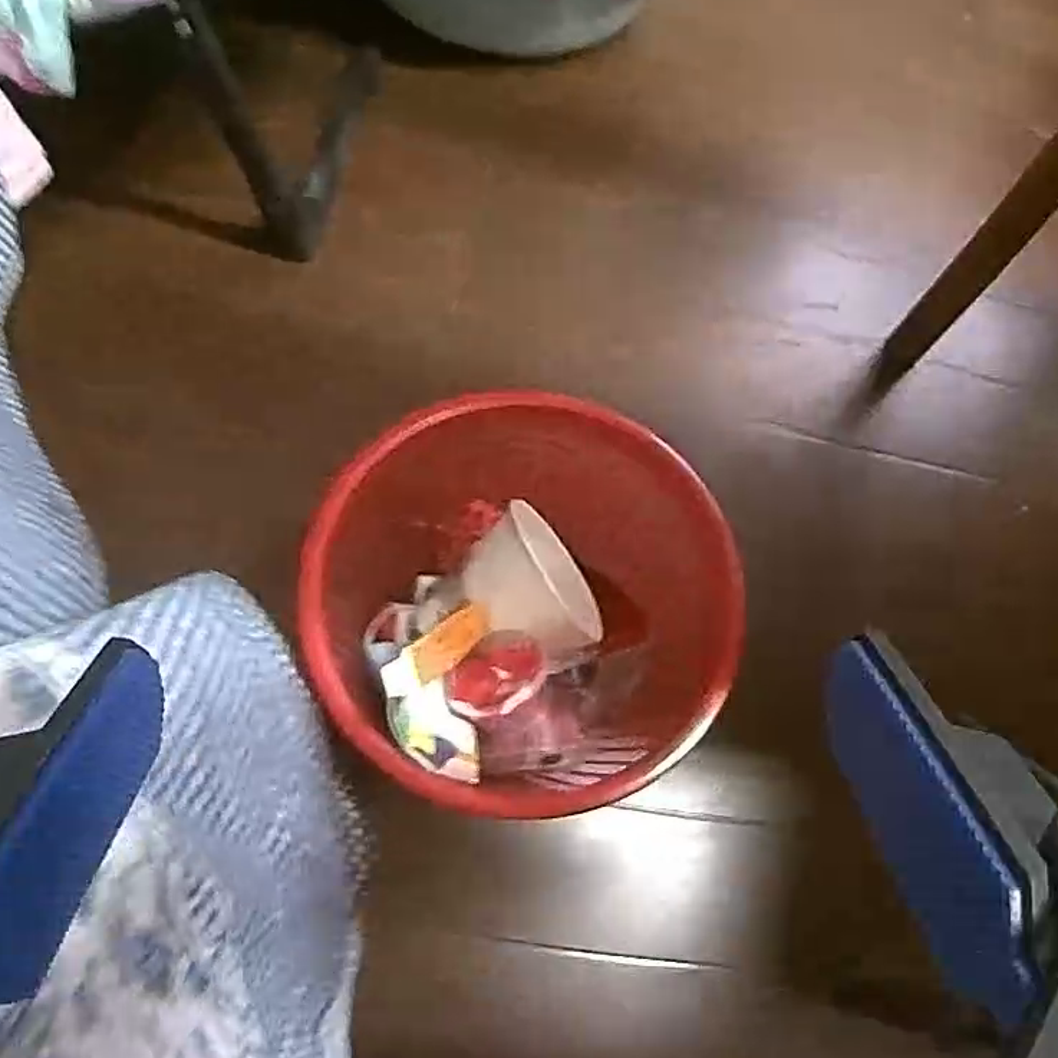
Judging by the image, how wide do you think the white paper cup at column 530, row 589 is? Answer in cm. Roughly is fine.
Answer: I'd put it at 6 cm.
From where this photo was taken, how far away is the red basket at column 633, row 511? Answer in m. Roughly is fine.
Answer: Its depth is about 0.47 m.
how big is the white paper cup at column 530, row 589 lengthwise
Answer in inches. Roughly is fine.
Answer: 3 in end to end.
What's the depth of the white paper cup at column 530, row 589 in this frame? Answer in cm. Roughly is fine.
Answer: 45 cm or so.
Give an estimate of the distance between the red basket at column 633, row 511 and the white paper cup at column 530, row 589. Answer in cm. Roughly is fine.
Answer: They're about 7 cm apart.
